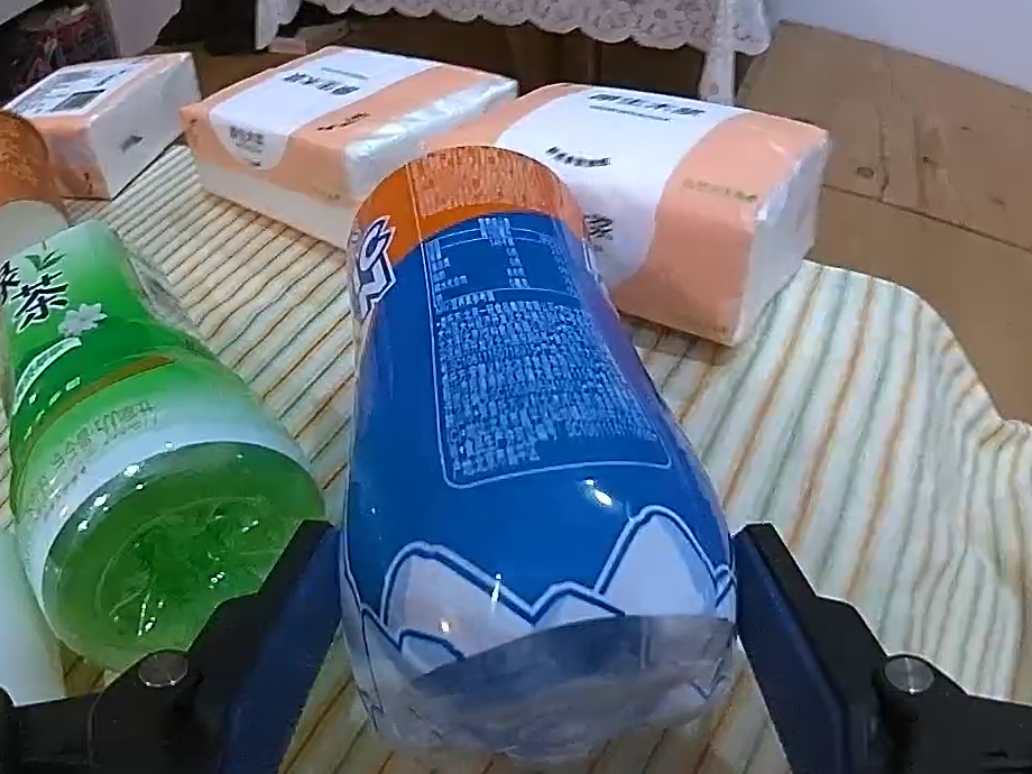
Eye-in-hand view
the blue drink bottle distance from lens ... 4.0 inches
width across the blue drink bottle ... 2.2 inches
